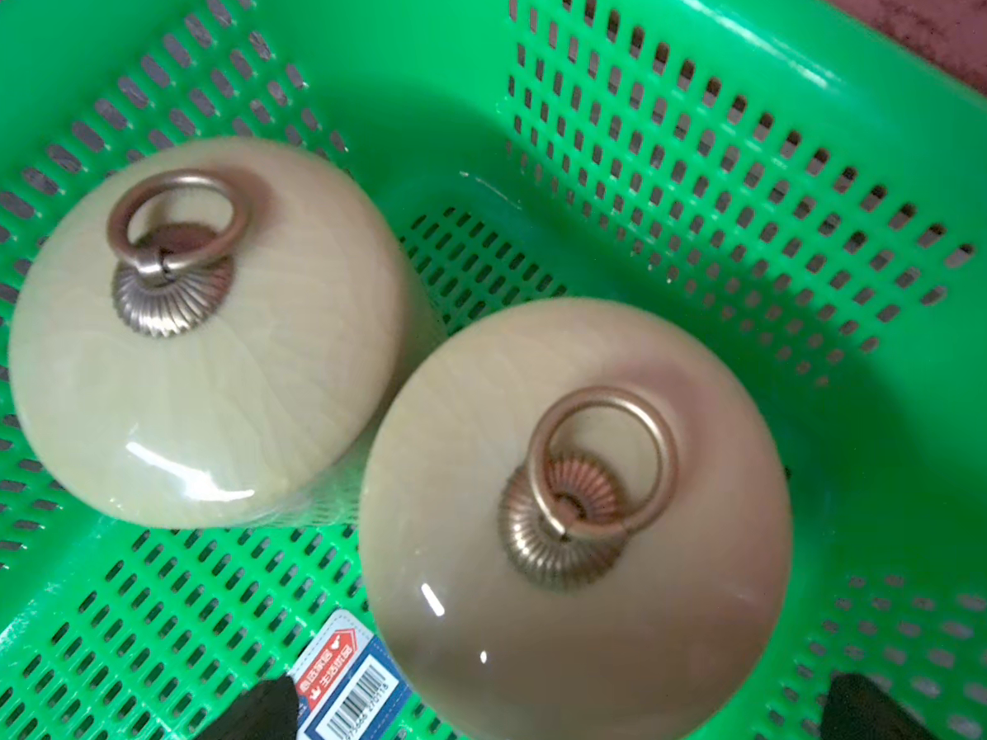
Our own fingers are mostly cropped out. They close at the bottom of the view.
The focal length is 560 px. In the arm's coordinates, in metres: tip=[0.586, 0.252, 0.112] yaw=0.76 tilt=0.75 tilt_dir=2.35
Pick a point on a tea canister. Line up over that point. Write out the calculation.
Tea canister: at (573, 529)
Spot straight below the gripper: (553, 715)
Gap right in the image ~ 0.004 m
Gap up in the image ~ 0.028 m
Image right, in the arm's axes = (cos(yaw), sin(yaw)) = (cos(0.76), sin(0.76)) = (0.725, 0.689)
Image up, in the arm's axes = (-sin(yaw), cos(yaw)) = (-0.689, 0.725)
Move = gap right * image right + gap up * image up = 0.004 * (0.725, 0.689) + 0.028 * (-0.689, 0.725) = (-0.016, 0.023) m
New position = tip + move = (0.586, 0.252) + (-0.016, 0.023) = (0.570, 0.275) m
Distance to move = sqrt((-0.016)**2 + 0.023**2) = 0.028 m
Lined up before the move (within 0.02 m)? 0.028 >= 0.02, so no
